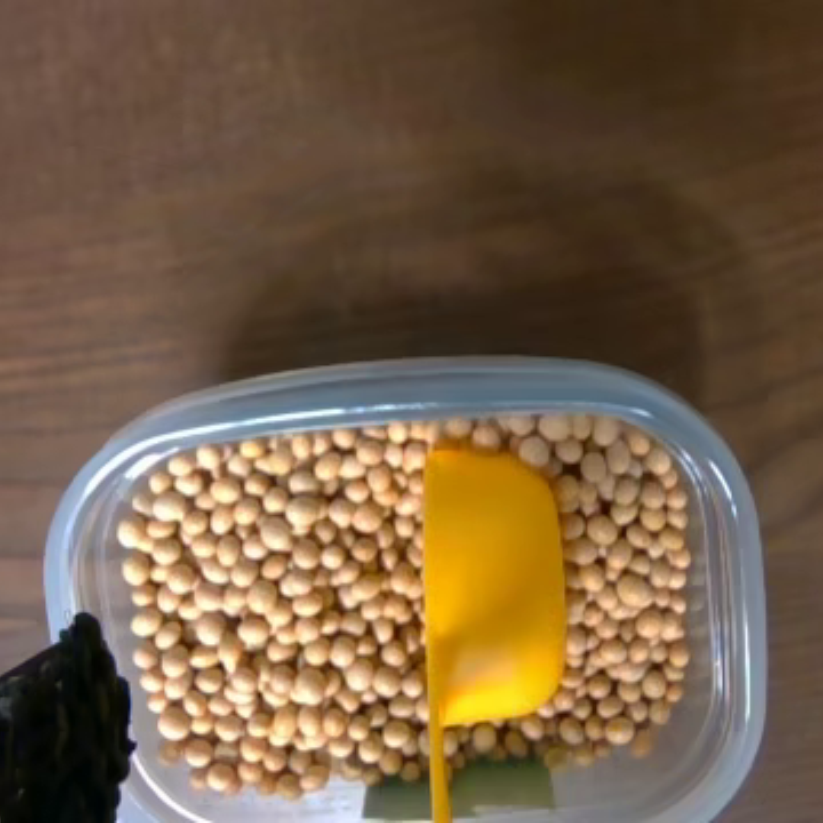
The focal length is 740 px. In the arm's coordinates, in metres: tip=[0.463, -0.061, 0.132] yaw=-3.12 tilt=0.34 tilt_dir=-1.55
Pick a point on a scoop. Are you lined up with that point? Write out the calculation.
Scoop: pixel (492, 536)
Going straight down, the gripper lands at: (469, 537)
Error right in the picture ≈ 0.005 m
Error up in the picture ≈ 0.000 m
Picture right, in the arm's axes = (cos(yaw), sin(yaw)) = (cos(-3.12), sin(-3.12)) = (-1.000, -0.022)
Picture up, in the arm's axes = (-sin(yaw), cos(yaw)) = (0.022, -1.000)
Move = error right × picture right + error up × picture up = 0.005 × (-1.000, -0.022) + 0.000 × (0.022, -1.000) = (-0.005, 0.000) m
New position = tip + move = (0.463, -0.061) + (-0.005, 0.000) = (0.458, -0.061) m
Distance to move = √((-0.005)² + 0.000²) = 0.005 m
Lined up (within 0.02 m)? 0.005 < 0.02, so yes
